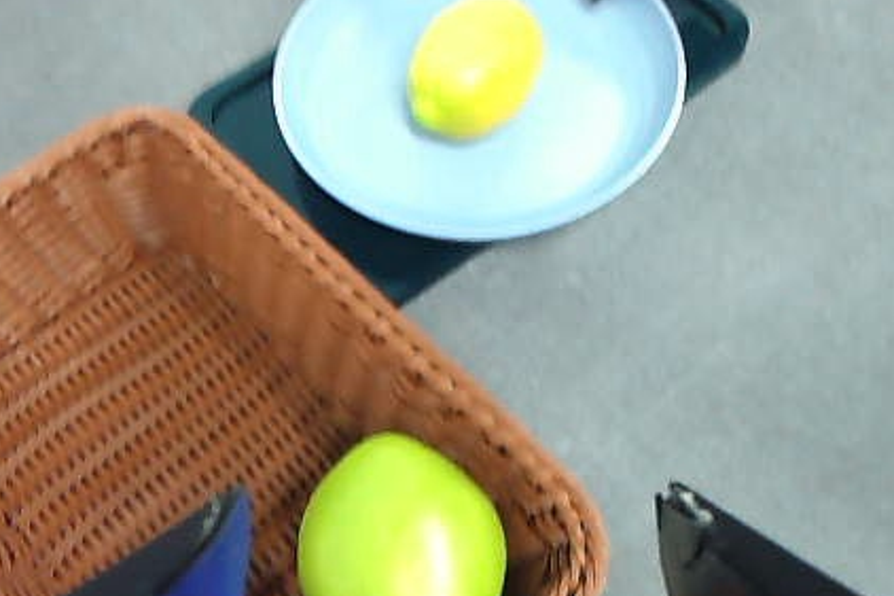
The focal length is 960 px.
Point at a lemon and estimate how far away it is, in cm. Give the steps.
Pixel: (475, 62)
Edge pixels: (409, 67), (541, 67)
Apparent span = 541 - 409 = 132 px
Physical span ≈ 6.3 cm
Depth = focal length · physical span / apparent span = 960 · 6.3 / 132 = 45.8 cm
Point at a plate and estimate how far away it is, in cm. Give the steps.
Pixel: (609, 113)
Edge pixels: (273, 65), (683, 97)
Apparent span = √((683 - 273)² + (97 - 65)²) = 411 px
Physical span ≈ 20.1 cm
Depth = focal length · physical span / apparent span = 960 · 20.1 / 411 = 46.9 cm
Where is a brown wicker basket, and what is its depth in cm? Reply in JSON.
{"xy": [39, 344], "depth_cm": 43.1}
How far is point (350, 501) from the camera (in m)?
0.321
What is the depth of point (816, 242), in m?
0.453
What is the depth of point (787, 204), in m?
0.464
